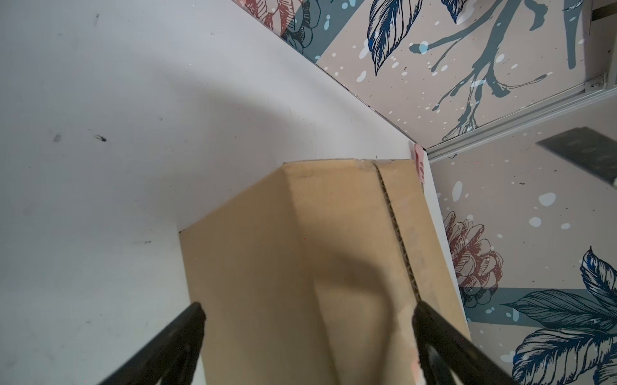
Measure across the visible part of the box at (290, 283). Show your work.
Actual span ≈ 18.8 cm
Opposite edges: (196, 300), (443, 256)
Span in pixels = √((443 − 196)² + (300 − 256)²) = 251 px
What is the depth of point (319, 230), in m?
0.094
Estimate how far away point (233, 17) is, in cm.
31.5
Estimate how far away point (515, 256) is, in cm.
58.7
